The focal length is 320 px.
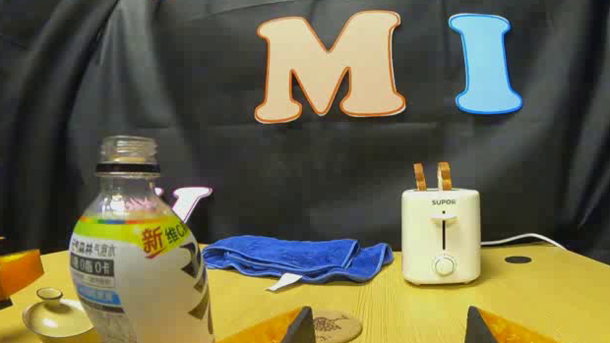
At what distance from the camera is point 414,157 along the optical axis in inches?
27.77

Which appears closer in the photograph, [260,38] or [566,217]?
[566,217]

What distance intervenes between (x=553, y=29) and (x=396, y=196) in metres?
0.666

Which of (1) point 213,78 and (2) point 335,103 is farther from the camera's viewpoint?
(1) point 213,78

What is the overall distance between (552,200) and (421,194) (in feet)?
1.374

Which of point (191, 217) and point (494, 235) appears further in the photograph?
point (191, 217)

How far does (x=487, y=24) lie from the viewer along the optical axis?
621mm

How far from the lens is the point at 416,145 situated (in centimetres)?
69.9

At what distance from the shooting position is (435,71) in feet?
2.207

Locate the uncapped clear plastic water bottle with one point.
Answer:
(142, 257)

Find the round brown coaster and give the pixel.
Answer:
[335,326]

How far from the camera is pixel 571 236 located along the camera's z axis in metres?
0.560

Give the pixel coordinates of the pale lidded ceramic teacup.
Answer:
(62,326)

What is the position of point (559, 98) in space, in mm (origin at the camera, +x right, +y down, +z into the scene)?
(592, -210, 560)

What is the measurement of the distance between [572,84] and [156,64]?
123.9cm

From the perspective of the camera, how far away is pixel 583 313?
0.228 m

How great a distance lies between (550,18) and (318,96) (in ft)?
2.231

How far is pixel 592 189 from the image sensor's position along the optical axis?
0.538 meters

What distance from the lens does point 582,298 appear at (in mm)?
267

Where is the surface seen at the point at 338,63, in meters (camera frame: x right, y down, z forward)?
(0.070, -0.296, 0.726)
